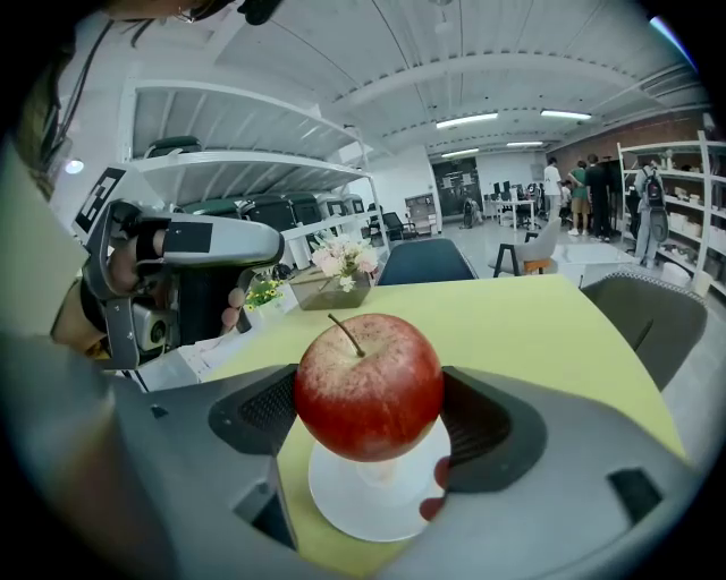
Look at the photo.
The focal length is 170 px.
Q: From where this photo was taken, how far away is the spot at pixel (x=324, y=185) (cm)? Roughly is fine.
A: about 162 centimeters
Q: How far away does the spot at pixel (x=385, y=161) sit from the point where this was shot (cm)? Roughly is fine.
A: about 448 centimeters
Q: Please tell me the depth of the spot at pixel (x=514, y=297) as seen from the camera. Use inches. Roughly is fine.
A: about 12 inches
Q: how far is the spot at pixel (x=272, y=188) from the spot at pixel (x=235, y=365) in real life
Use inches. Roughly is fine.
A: about 54 inches
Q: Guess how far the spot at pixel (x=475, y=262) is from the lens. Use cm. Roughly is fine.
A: about 249 centimeters
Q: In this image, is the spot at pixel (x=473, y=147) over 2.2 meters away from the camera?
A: yes
